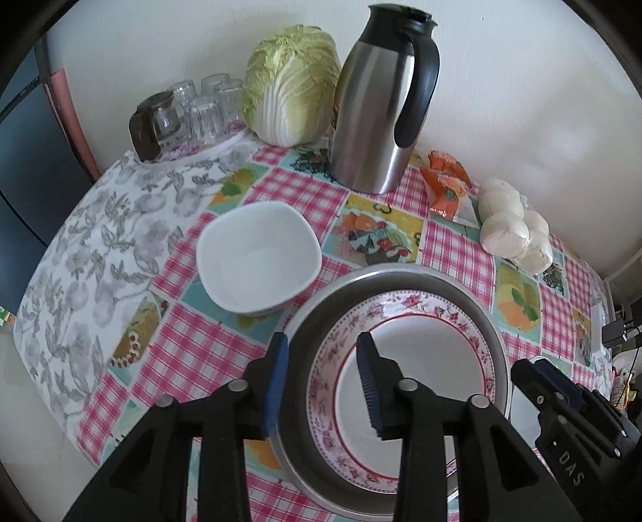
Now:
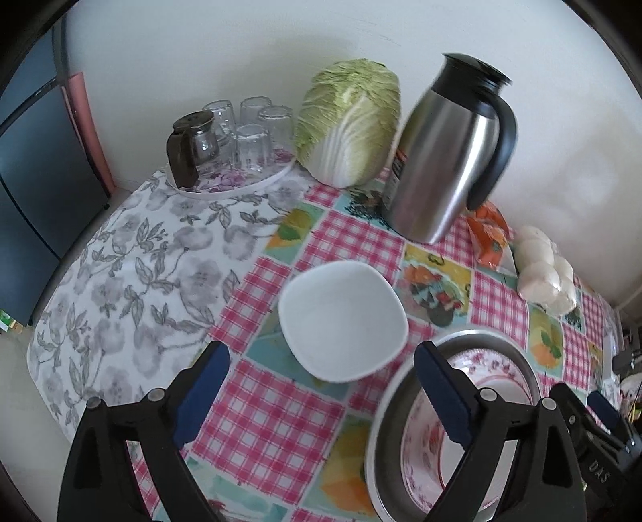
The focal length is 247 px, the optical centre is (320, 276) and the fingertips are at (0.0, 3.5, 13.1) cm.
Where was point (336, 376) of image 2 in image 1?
[242, 308]
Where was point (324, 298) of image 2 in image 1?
[244, 239]
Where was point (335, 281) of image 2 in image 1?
[254, 222]
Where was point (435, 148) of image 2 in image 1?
[368, 95]
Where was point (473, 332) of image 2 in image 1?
[401, 270]
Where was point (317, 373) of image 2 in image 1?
[225, 306]
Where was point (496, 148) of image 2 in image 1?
[415, 80]
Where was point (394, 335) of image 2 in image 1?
[305, 270]
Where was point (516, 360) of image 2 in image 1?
[466, 307]
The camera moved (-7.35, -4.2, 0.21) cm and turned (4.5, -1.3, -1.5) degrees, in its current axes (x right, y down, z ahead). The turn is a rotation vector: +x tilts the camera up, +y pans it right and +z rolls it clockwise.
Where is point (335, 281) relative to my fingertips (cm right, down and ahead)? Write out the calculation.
Same point in image 1: (254, 222)
Lens distortion: small
With the camera's turn undone = (254, 222) rotated by (-4.5, 1.3, 1.5) degrees = (262, 241)
Shift in x = 262 - 335 = -73 px
Pixels from centre = 262 - 320 = -58 px
Depth = (focal length * move right - pixels from centre * move ahead) / shift = (247 * (-7.35) - (-58) * 0.21) / (-73) = (-1815.45 - (-12.18)) / (-73) = -1803.27 / (-73) = 24.7 cm
Right of the camera = (x - centre x) * depth / focal length = (335 - 320) * 24.7 / 247 = 1.5 cm
Down from the camera = (y - centre y) * depth / focal length = (281 - 276) * 24.7 / 247 = 0.5 cm
Offset = (right, down, depth) - fingertips = (1.5, 0.5, 24.7) - (0.0, 3.5, 13.1) = (1.5, -3.0, 11.6) cm
Would the fingertips close on that exact spot? no
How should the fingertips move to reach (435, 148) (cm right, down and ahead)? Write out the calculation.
Same point in image 1: (368, 95)
Lens distortion: too large to triangulate
Depth by eye ~ 23.9 cm
Right of the camera ~ 13.6 cm
Down from the camera ~ -15.0 cm
Offset = (right, down, depth) - fingertips = (13.6, -15.0, 23.9) - (0.0, 3.5, 13.1) = (13.6, -18.5, 10.8) cm
Would the fingertips close on that exact spot? no
